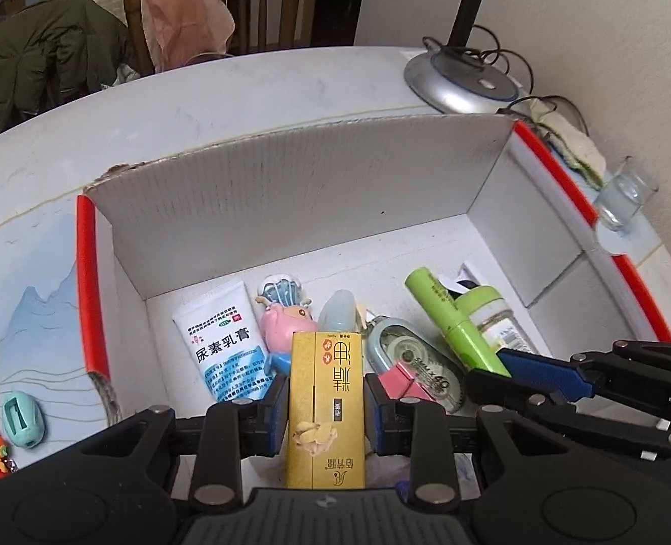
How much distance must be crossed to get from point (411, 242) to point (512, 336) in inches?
4.80

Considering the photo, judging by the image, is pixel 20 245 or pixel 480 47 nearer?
pixel 20 245

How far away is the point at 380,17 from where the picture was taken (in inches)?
33.28

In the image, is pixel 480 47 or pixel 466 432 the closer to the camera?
pixel 466 432

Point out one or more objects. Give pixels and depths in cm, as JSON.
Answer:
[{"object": "pink clip", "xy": [403, 381], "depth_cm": 20.6}, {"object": "correction tape", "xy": [410, 356], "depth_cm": 23.3}, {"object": "pink pig toy", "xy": [287, 318], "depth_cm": 21.4}, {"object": "white ointment tube", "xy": [224, 341], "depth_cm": 21.3}, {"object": "yellow carton", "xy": [327, 401], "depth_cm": 13.8}, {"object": "teal sharpener", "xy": [23, 419], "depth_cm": 16.6}]

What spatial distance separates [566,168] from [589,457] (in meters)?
0.46

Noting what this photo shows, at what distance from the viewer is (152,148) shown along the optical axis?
0.33 metres

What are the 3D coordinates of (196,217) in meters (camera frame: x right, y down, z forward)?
(-0.079, -0.032, 0.205)

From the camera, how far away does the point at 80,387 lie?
203 mm

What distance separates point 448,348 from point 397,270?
0.07 metres

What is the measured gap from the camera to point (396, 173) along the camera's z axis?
0.25 m

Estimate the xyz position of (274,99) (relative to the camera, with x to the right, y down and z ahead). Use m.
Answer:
(-0.067, -0.194, 0.389)

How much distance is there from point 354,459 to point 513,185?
231 mm

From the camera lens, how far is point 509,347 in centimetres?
20.0

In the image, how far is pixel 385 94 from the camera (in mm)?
426

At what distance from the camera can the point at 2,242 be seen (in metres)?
0.25

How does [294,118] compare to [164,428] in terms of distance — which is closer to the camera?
[164,428]

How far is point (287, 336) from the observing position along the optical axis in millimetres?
207
